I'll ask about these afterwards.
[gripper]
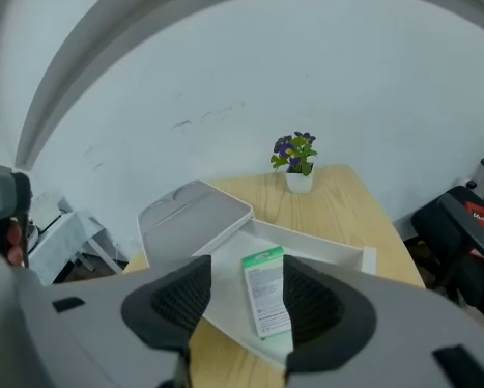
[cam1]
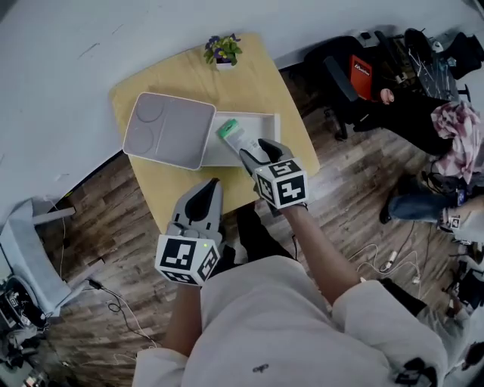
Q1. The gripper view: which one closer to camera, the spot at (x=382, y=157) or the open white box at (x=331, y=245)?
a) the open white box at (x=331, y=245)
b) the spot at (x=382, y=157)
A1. a

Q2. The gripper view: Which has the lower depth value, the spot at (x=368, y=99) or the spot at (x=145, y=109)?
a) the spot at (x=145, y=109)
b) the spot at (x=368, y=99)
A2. b

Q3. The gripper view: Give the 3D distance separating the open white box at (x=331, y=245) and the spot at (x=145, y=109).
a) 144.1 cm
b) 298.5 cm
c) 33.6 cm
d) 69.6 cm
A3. d

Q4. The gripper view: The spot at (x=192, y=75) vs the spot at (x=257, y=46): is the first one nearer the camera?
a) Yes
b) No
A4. b

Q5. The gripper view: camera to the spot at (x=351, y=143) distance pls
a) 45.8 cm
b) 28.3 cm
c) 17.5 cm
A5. a

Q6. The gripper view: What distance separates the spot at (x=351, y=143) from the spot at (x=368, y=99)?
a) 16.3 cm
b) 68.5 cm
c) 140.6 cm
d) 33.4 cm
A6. a

